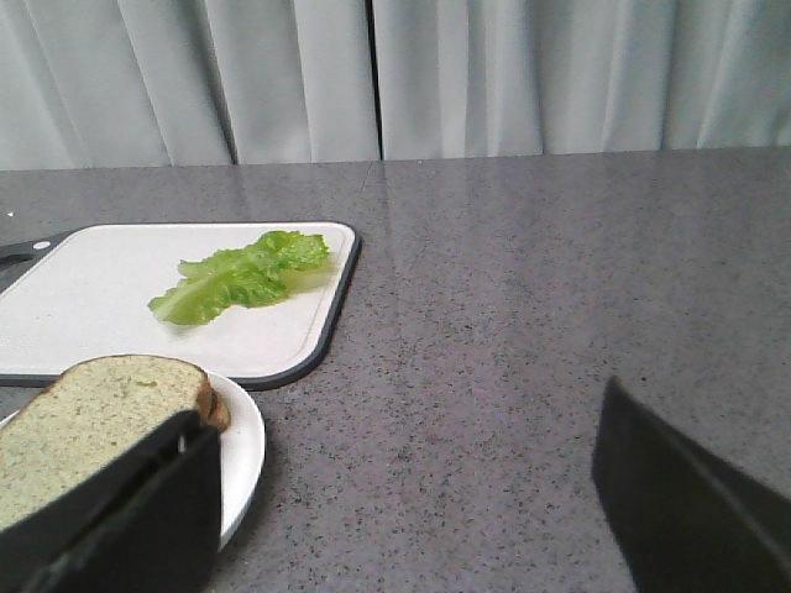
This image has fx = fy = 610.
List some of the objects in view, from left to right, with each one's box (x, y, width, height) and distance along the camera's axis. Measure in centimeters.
- white cutting board: [0, 222, 360, 166], 53.1 cm
- brown bread slice: [0, 355, 230, 175], 35.4 cm
- green lettuce leaf: [148, 231, 181, 94], 51.0 cm
- white plate: [208, 372, 58, 178], 36.5 cm

